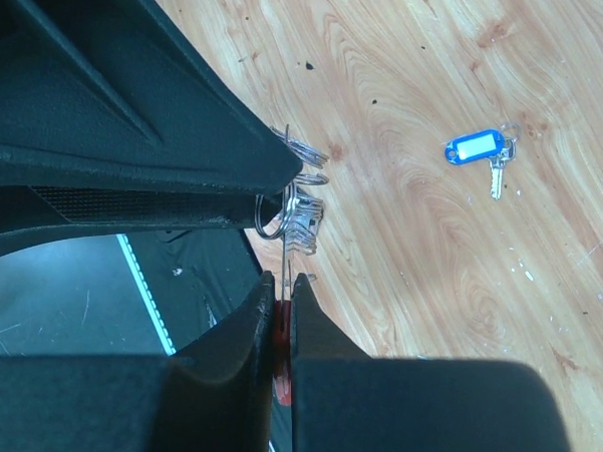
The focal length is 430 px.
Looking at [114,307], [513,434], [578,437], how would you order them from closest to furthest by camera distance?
[513,434], [578,437], [114,307]

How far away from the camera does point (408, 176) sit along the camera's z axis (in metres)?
0.386

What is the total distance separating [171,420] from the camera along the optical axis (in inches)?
1.40

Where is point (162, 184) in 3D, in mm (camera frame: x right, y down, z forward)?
(-34, -10, 104)

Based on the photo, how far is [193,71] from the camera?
11.1cm

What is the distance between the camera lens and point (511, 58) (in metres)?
0.366

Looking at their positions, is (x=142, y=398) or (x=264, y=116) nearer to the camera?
(x=142, y=398)

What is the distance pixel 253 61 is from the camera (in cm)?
43.0

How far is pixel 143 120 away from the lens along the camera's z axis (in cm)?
10.4

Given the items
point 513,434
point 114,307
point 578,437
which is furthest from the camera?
point 114,307

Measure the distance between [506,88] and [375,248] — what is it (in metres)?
0.177

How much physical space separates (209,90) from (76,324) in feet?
1.480

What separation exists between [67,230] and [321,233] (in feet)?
0.959

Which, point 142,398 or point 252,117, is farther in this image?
point 252,117

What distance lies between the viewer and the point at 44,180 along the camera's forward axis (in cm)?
9.7

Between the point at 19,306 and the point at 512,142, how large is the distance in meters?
0.548

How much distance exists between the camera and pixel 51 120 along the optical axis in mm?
100

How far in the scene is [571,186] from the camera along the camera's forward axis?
351mm

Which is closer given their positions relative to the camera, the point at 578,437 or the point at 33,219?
the point at 33,219

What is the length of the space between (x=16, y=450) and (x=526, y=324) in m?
0.393

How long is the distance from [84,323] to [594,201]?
1.668 feet

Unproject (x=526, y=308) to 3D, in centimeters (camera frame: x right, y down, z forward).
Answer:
(18.8, 6.9, 35.7)

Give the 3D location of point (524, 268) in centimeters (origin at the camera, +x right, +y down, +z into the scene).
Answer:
(18.7, 3.5, 35.9)
